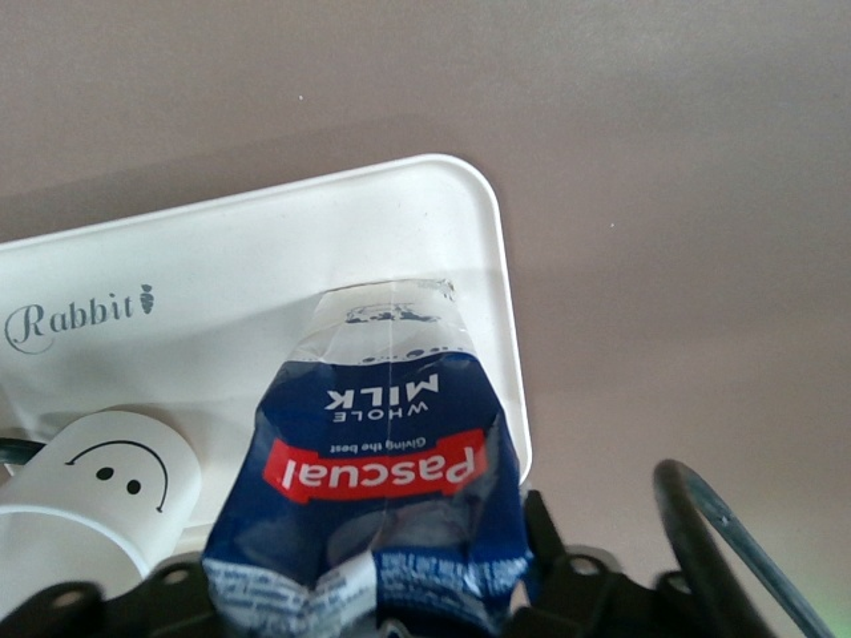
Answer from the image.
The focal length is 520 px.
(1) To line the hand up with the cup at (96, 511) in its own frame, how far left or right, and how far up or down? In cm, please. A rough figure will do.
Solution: left: 14 centimeters, down: 4 centimeters
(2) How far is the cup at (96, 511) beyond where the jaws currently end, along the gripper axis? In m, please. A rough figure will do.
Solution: about 0.07 meters
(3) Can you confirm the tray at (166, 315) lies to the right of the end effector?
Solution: no
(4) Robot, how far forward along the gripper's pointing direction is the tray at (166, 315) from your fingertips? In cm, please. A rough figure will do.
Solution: about 12 centimeters
